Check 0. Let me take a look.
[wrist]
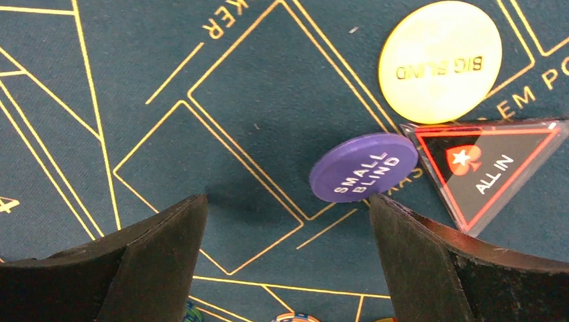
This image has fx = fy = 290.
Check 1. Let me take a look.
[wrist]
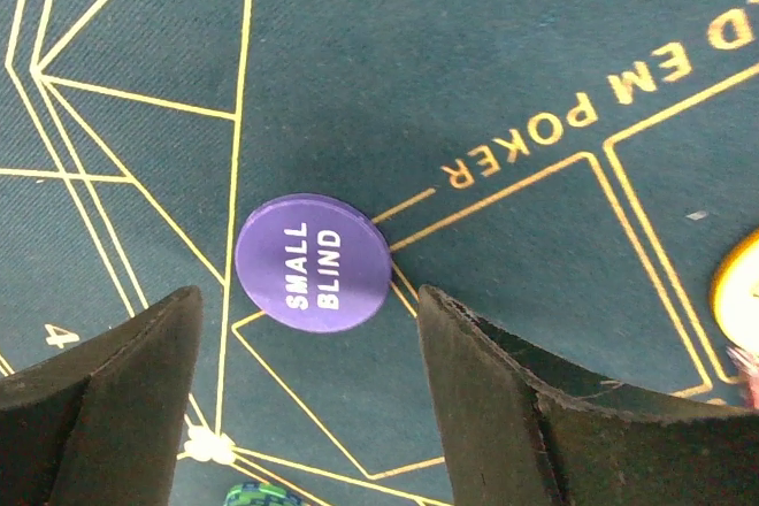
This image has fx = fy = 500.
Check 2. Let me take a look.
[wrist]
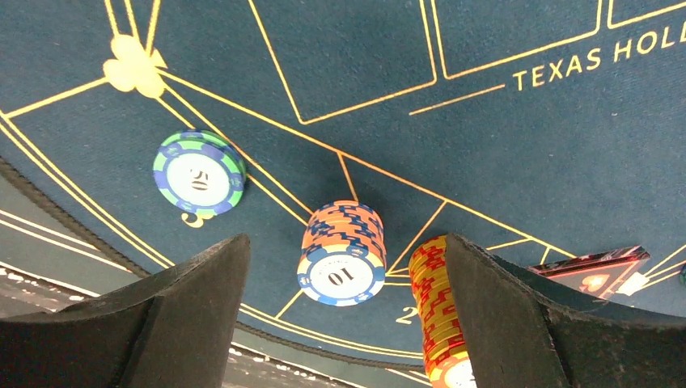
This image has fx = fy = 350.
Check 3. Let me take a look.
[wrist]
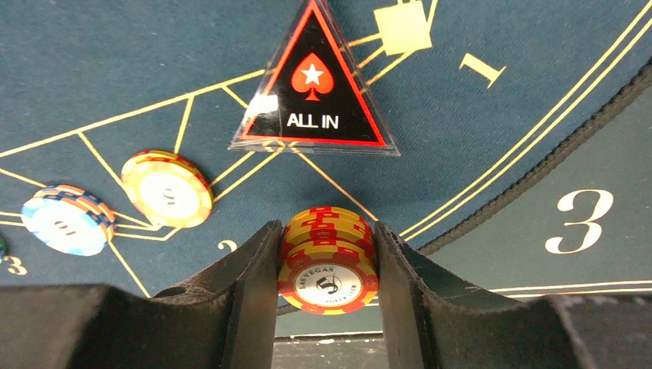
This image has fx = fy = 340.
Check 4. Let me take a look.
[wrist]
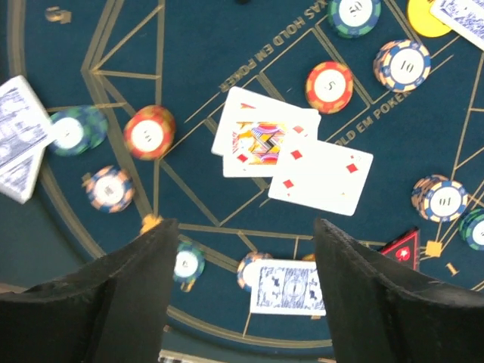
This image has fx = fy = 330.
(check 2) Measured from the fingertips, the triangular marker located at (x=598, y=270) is 6.0 inches away.
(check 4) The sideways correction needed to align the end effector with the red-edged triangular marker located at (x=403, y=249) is 6.3 inches right.
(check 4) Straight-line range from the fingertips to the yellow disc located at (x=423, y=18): 10.4 inches.
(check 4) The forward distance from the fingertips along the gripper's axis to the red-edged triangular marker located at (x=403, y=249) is 3.9 inches.
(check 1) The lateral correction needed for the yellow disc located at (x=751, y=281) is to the right.
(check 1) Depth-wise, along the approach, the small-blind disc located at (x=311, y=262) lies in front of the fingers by 0.5 inches.
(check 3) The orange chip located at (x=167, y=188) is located 3.1 inches from the end effector's fingertips.
